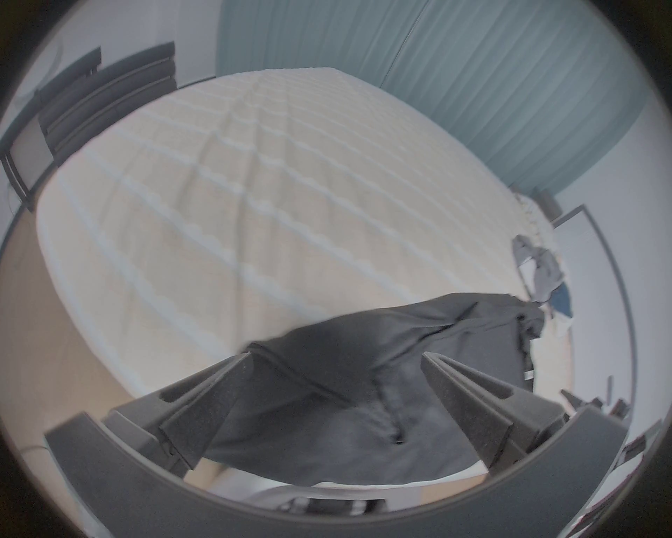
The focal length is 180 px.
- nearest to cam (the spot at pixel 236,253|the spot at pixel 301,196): the spot at pixel 236,253
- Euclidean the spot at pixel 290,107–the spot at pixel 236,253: 0.39 meters
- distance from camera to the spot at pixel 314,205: 0.22 meters
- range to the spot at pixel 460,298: 0.25 meters
